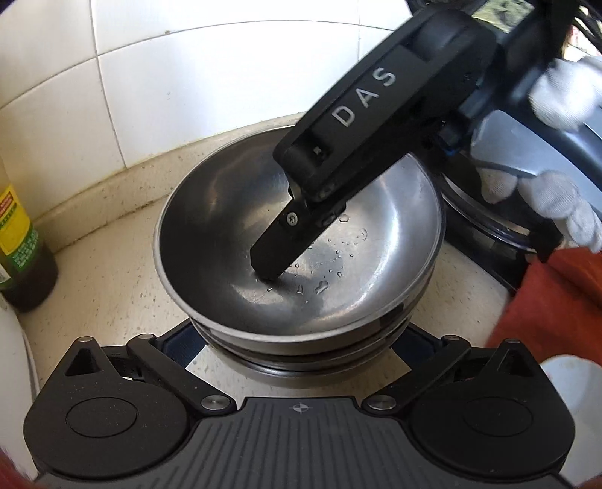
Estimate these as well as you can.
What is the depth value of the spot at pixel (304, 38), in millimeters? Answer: Estimated at 262 mm.
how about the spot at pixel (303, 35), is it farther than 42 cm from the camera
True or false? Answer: False.
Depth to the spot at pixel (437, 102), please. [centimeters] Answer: It's about 6.9 cm away.
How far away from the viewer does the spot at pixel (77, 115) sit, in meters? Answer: 0.171 m, roughly.
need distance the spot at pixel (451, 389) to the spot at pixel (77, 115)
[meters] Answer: About 0.313 m, straight-line.
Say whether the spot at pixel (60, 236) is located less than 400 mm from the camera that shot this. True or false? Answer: True.
